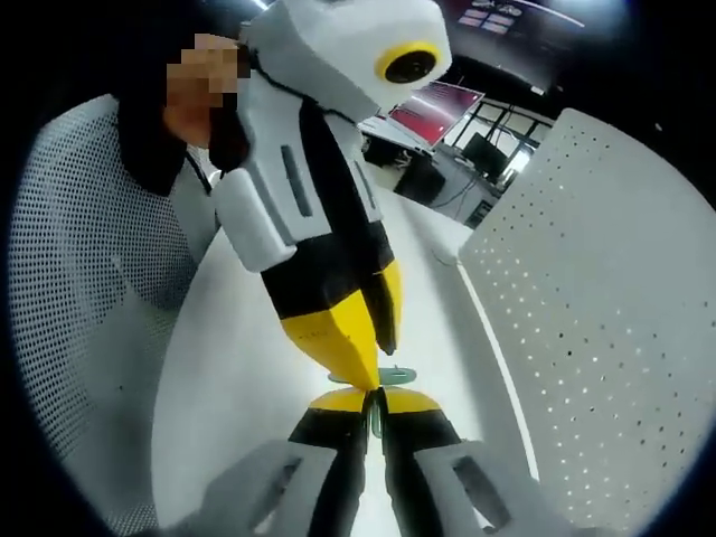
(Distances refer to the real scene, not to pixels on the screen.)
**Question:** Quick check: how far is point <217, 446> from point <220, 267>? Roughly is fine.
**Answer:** 16 cm

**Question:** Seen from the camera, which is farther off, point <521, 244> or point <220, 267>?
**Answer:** point <521, 244>

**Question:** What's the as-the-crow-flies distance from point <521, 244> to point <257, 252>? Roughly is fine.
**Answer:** 35 cm

